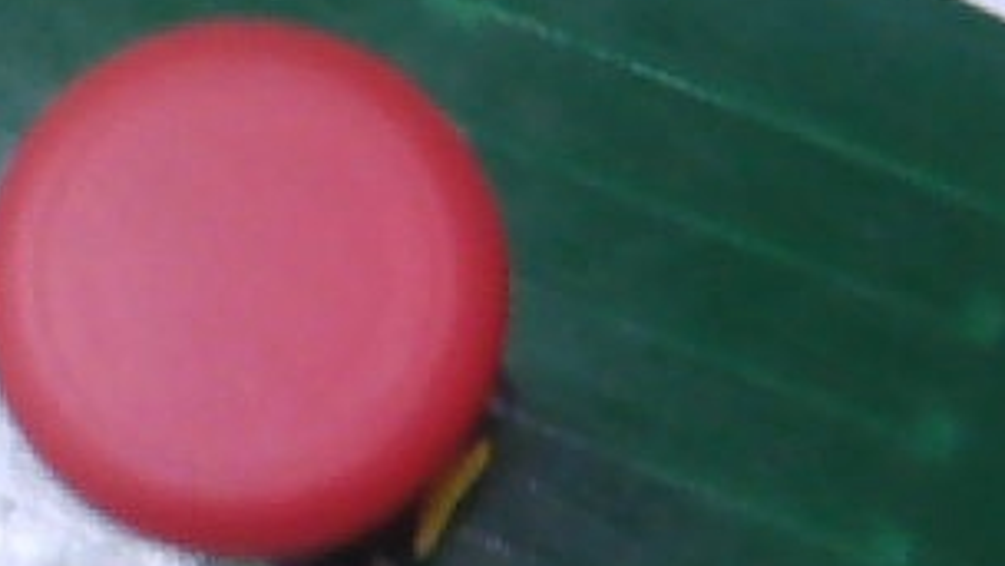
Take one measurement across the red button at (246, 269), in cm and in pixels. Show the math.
True span: about 3.8 cm
Opposite edges: (246, 21), (246, 554)
Span in pixels = 554 - 21 = 533 px
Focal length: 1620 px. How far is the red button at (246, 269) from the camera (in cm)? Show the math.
Depth = focal length * true span / span in pixels = 1620 * 3.8 / 533 = 11.5 cm
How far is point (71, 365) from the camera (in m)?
0.110
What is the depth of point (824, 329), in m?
0.193
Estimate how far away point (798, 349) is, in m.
0.192
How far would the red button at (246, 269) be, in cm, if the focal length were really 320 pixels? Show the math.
Depth = focal length * true span / span in pixels = 320 * 3.8 / 533 = 2.3 cm
